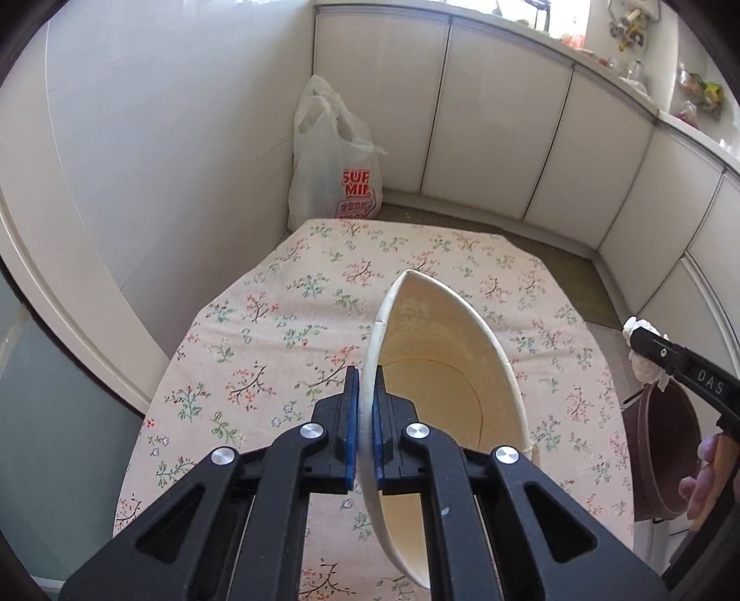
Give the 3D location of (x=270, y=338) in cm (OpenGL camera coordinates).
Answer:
(-10.9, -3.8, -31.6)

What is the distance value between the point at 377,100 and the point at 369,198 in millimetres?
329

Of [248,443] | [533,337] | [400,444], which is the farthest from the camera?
[533,337]

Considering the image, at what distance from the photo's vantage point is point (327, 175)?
2.365ft

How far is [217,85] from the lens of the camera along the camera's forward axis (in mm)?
347

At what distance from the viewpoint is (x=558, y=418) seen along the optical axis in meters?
0.268

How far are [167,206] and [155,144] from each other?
10.7 cm

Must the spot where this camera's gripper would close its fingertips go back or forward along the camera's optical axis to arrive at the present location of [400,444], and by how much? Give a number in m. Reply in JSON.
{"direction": "back", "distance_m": 0.057}

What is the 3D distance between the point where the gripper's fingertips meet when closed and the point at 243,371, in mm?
207

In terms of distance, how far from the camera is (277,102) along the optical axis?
560 millimetres

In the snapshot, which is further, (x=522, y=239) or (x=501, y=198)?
(x=522, y=239)

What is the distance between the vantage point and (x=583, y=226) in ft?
2.781

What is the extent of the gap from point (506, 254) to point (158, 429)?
1.904 ft

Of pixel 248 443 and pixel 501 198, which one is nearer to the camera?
pixel 248 443

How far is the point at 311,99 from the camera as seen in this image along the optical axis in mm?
608

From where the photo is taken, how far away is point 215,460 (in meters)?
0.059

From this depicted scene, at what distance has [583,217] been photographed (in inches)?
32.28

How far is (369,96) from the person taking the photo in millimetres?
705

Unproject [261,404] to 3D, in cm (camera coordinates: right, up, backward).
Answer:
(-10.5, -10.0, -26.4)

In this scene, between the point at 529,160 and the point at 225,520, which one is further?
the point at 529,160

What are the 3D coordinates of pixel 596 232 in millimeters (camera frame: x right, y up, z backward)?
(942, 296, -841)

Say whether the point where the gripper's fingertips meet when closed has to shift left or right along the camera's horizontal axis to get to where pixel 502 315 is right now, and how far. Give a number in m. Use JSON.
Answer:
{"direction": "right", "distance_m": 0.194}

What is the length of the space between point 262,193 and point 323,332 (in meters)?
0.498

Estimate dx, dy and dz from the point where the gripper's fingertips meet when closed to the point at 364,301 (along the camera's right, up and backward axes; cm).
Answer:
(0.0, 4.1, -23.5)

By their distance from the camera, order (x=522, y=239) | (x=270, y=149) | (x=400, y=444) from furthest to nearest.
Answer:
(x=522, y=239) → (x=270, y=149) → (x=400, y=444)

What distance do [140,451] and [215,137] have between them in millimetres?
514

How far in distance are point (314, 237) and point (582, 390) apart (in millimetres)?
469
